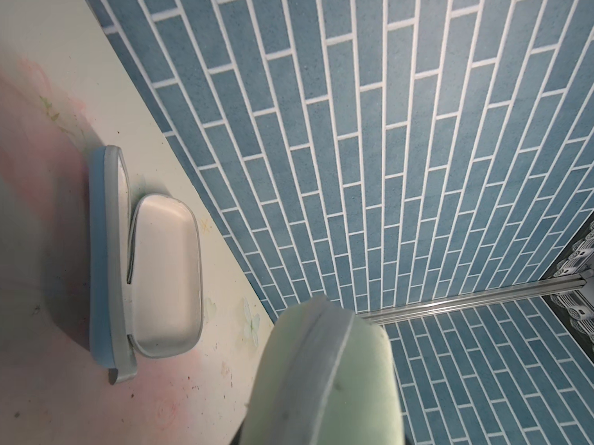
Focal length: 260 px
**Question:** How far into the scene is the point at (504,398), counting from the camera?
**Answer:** 58.7 centimetres

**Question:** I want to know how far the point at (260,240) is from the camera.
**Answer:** 58.0 centimetres

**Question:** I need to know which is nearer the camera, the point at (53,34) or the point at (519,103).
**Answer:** the point at (53,34)

